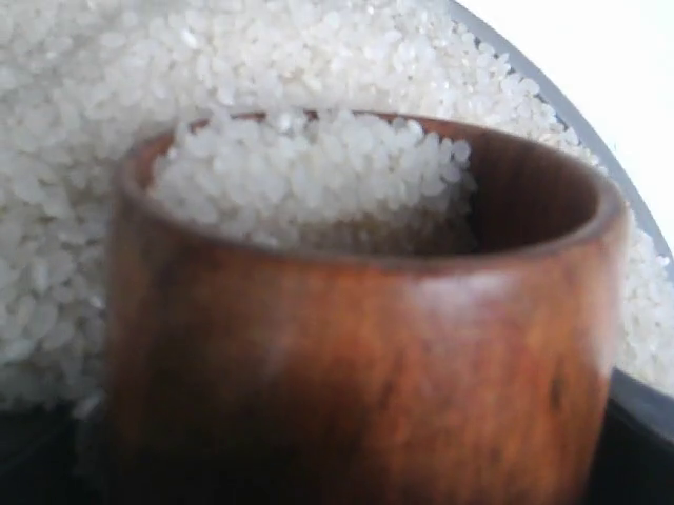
depth at the spot at (x=532, y=168): 9.8 cm
farther target (the spot at (x=550, y=23), the wooden cup at pixel (x=358, y=358)): The spot at (x=550, y=23)
the spot at (x=539, y=33) observed depth: 18.5 cm
